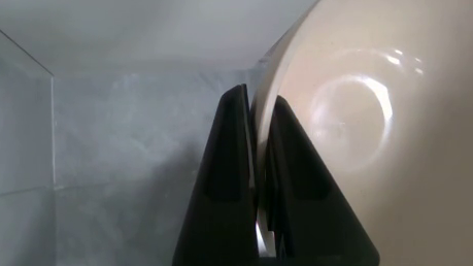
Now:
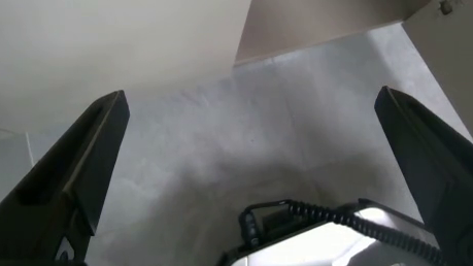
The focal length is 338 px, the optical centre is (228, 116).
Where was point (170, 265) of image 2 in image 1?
[161, 224]
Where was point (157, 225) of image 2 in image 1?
[156, 187]
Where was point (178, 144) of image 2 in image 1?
[189, 119]
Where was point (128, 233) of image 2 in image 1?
[128, 189]
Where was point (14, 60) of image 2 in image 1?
[109, 12]
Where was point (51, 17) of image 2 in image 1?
out of view
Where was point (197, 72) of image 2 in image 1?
[228, 59]
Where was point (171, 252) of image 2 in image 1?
[164, 213]
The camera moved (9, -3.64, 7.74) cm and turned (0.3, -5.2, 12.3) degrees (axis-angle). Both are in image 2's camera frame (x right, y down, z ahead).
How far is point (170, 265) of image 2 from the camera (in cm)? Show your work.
In image 1: (161, 224)
Lens distortion: small
Corrected for the turn = (161, 224) rotated by (-0.3, 5.2, -12.3) degrees = (216, 233)
Shift in x = 216 - 170 = 46 px
Pixels from centre = 216 - 228 = -12 px
Depth = (focal length × move right - pixels from centre × move ahead) / shift = (338 × 9 - (-12) × 7.74) / 46 = (3042 - (-92.88)) / 46 = 3134.88 / 46 = 68.1 cm
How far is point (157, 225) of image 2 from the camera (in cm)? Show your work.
In image 1: (156, 187)
Lens distortion: small
Corrected for the turn = (156, 187) rotated by (-0.3, 5.2, -12.3) degrees = (204, 198)
Shift in x = 204 - 157 = 47 px
Pixels from centre = 204 - 228 = -24 px
Depth = (focal length × move right - pixels from centre × move ahead) / shift = (338 × 9 - (-24) × 7.74) / 47 = (3042 - (-185.76)) / 47 = 3227.76 / 47 = 68.7 cm
